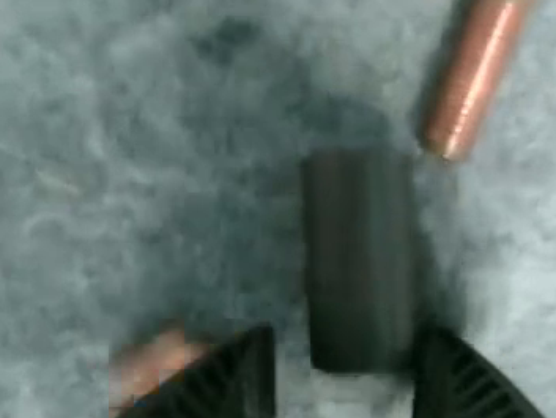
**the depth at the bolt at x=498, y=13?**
Roughly 11.5 centimetres

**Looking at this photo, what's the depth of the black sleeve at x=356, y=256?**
Roughly 11.3 centimetres

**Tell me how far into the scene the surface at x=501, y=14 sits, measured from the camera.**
Roughly 11.5 centimetres

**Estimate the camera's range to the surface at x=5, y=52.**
Roughly 12.9 centimetres

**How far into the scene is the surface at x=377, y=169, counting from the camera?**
Roughly 11.3 centimetres

